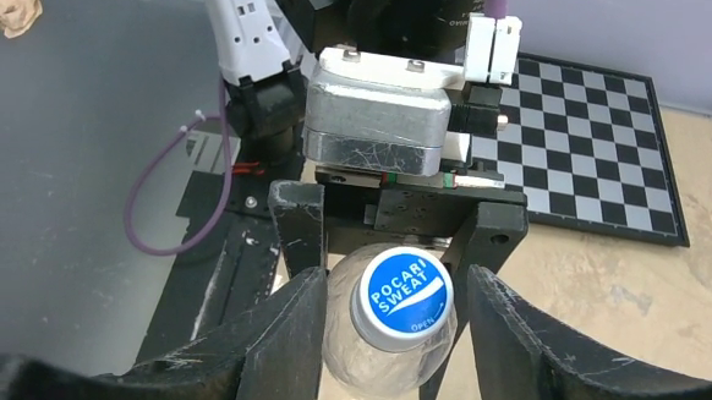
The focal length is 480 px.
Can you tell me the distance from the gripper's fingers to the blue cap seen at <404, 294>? Close to 0.6cm.
